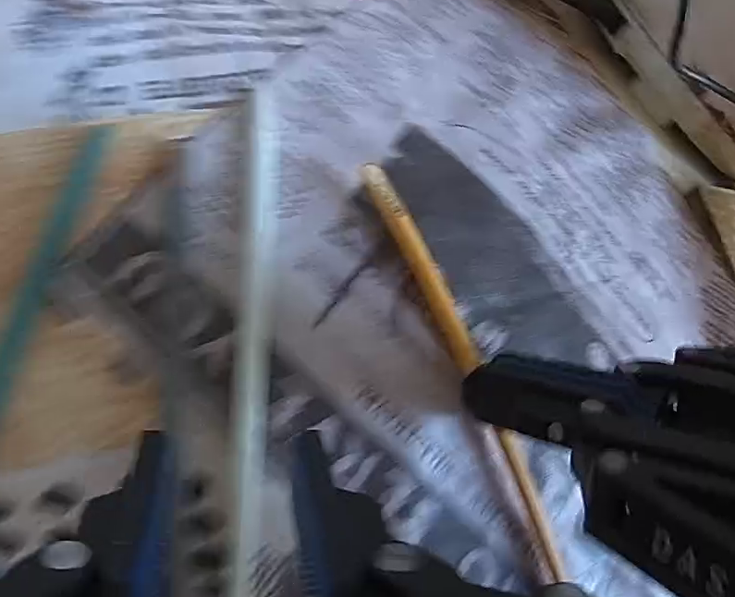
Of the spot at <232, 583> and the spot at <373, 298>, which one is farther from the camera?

spot at <373, 298>

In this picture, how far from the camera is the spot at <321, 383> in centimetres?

16.7

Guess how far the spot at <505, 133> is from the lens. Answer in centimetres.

25.2

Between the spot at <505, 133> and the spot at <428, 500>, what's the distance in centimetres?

16.6

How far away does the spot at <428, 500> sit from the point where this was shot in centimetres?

16.8

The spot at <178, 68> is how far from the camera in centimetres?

19.2

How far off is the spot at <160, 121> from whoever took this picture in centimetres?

18.0

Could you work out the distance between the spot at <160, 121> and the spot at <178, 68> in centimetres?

2.8

